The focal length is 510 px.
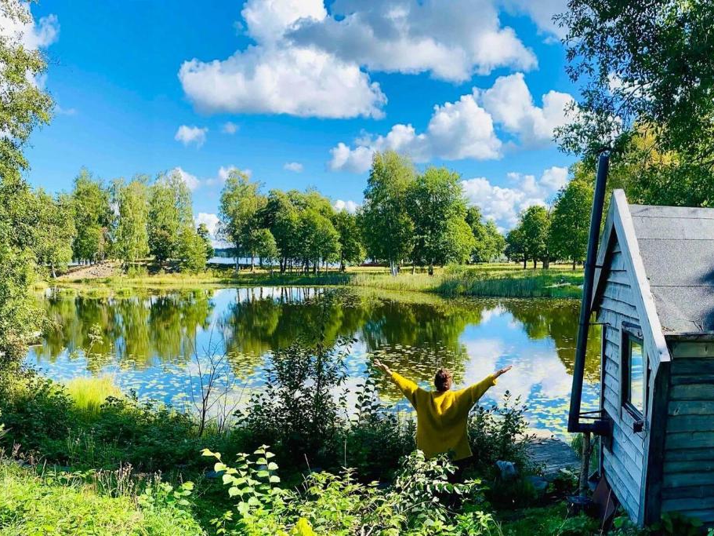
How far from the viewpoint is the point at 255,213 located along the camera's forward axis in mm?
71129

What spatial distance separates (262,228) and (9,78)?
57053mm

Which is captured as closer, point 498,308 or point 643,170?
point 643,170

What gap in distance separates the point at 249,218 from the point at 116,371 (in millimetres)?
54740

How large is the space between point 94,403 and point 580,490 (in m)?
10.4

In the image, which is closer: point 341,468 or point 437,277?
point 341,468

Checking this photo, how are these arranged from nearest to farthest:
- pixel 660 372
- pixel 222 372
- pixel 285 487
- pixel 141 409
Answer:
pixel 660 372 < pixel 285 487 < pixel 141 409 < pixel 222 372

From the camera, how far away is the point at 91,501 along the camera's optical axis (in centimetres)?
469

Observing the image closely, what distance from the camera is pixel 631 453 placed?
17.2 feet

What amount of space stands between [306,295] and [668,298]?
39.8 metres

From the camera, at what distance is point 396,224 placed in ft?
173

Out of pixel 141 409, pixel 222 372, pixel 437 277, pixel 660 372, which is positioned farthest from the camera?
pixel 437 277

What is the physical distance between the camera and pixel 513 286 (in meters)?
38.5

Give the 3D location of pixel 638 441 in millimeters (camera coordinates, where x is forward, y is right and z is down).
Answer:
(5026, 2819, 1735)

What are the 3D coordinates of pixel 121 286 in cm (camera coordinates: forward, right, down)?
(5308, -2402, 192)

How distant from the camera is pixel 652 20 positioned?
12.7 m

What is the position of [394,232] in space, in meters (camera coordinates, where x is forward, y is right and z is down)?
(52.71, 3.91, -3.65)

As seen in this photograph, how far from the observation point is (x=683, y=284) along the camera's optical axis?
4.98 meters

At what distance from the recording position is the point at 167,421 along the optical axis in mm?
9987

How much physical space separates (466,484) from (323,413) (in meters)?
3.14

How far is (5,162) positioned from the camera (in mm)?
13130

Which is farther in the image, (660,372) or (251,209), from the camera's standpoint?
(251,209)

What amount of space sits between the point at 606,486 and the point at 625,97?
421 inches
